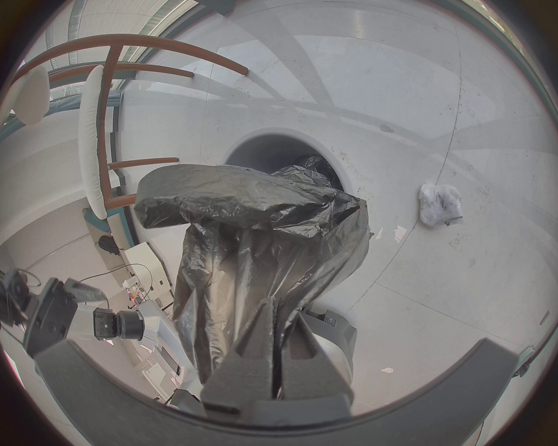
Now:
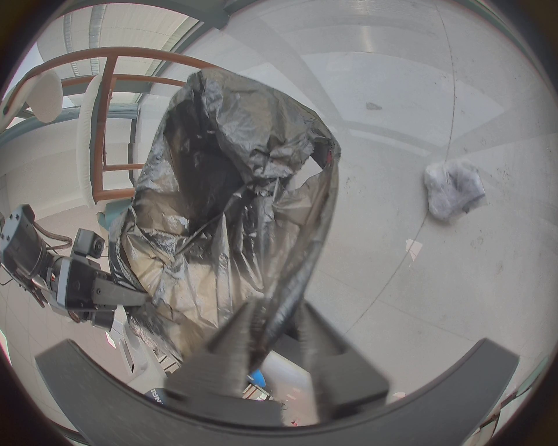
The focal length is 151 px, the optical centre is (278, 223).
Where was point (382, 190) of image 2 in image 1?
[385, 200]
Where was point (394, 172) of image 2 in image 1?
[396, 186]
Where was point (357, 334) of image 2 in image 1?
[358, 310]
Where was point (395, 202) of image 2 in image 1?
[395, 210]
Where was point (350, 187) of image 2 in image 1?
[360, 196]
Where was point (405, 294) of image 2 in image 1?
[397, 278]
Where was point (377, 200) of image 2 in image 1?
[380, 207]
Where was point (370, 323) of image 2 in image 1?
[368, 301]
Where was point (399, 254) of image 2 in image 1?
[394, 248]
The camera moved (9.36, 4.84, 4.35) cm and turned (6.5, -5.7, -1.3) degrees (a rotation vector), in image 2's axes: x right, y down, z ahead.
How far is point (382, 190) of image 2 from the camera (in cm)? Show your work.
In image 1: (385, 200)
Lens distortion: too large to triangulate
Estimated depth: about 25.2 cm
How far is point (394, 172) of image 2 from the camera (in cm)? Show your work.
In image 1: (396, 186)
Lens distortion: too large to triangulate
Estimated depth: about 23.1 cm
